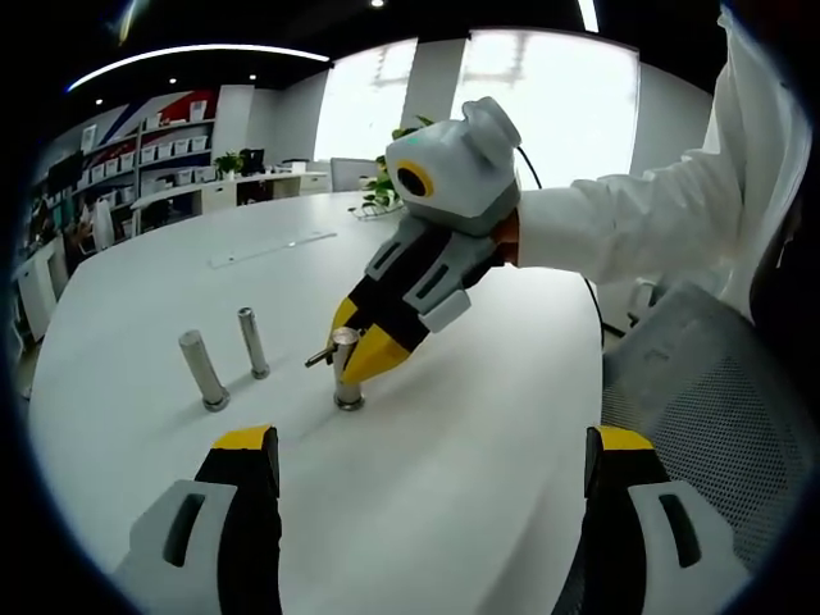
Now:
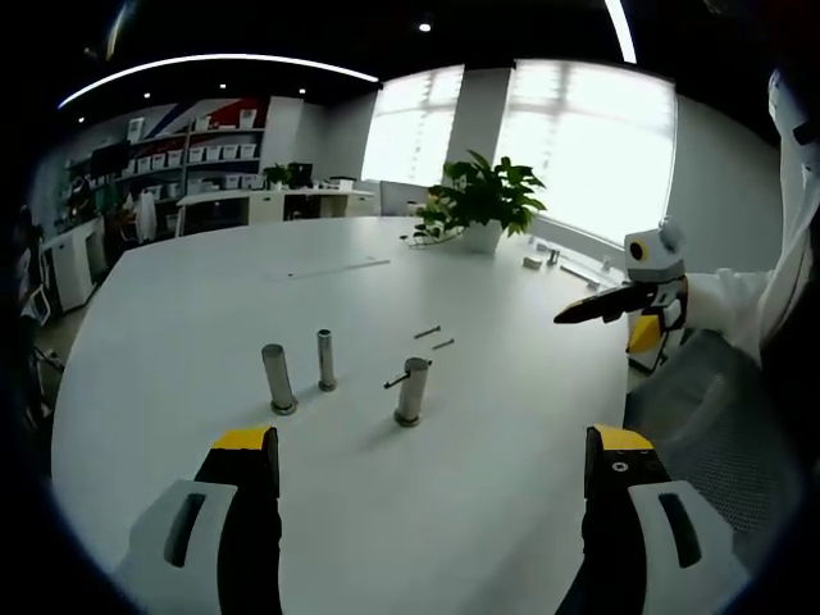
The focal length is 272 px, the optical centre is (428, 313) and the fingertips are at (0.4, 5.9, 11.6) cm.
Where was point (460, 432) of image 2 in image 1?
[412, 412]
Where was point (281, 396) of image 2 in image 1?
[208, 389]
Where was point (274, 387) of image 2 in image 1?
[199, 380]
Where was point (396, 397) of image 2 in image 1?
[333, 378]
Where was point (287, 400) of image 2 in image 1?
[216, 393]
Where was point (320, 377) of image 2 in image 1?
[252, 363]
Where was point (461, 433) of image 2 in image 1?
[414, 413]
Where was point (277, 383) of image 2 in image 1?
[201, 375]
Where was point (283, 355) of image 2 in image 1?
[202, 342]
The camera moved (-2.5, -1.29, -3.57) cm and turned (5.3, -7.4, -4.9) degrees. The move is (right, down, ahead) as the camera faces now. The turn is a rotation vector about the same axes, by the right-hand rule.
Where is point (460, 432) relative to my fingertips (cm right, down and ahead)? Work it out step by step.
Same point in image 1: (412, 412)
Lens distortion: too large to triangulate
Depth ≈ 23.4 cm
Right of the camera ≈ 3.0 cm
Down from the camera ≈ 11.1 cm
From the fingertips = (right, down, depth) - fingertips = (3.0, 11.1, 23.4) - (0.4, 5.9, 11.6) = (2.6, 5.2, 11.8) cm
Between the fingers? no
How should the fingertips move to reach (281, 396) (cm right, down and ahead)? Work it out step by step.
Same point in image 1: (208, 389)
Lens distortion: too large to triangulate
Depth ≈ 20.3 cm
Right of the camera ≈ -12.8 cm
Down from the camera ≈ 7.2 cm
From the fingertips = (right, down, depth) - fingertips = (-12.8, 7.2, 20.3) - (0.4, 5.9, 11.6) = (-13.2, 1.3, 8.7) cm
Between the fingers? no
